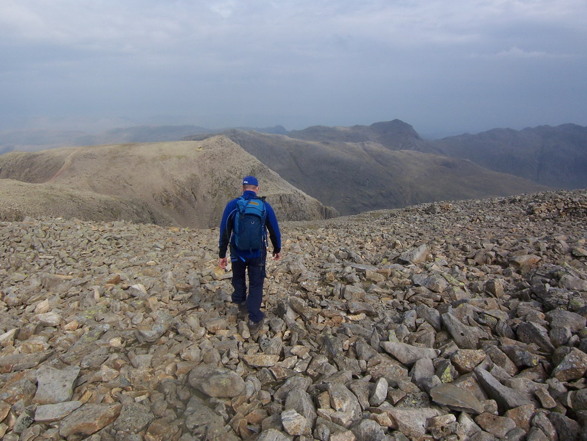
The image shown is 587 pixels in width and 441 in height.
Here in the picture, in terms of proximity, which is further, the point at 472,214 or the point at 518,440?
the point at 472,214

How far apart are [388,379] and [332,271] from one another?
4.19 metres

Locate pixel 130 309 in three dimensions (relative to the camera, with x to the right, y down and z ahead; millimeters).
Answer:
(-3096, 1684, 6355)

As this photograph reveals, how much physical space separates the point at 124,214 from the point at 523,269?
40199 millimetres

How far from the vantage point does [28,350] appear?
16.2 ft

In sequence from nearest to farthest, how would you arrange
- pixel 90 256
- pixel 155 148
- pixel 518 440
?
pixel 518 440, pixel 90 256, pixel 155 148

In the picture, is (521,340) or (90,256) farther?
(90,256)

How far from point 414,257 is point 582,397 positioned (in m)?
5.60

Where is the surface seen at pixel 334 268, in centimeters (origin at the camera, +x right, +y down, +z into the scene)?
(104, 122, 857)

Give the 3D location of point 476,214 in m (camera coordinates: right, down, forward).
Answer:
(10.19, -0.34, 18.64)

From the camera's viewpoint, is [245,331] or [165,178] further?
[165,178]

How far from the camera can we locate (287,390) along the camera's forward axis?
13.6 feet

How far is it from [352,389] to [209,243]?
903cm

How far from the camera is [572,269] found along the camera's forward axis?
737 centimetres

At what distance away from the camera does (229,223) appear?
565cm

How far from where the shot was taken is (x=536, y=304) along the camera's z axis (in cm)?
582

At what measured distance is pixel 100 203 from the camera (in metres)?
37.6

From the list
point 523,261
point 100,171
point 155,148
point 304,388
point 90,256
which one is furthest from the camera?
point 155,148

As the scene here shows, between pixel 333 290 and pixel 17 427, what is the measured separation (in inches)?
206

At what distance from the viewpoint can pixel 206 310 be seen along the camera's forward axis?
6.42m

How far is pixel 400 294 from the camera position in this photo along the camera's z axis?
6852mm

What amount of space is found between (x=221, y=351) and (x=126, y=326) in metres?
1.89

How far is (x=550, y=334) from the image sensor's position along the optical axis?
4.75 m
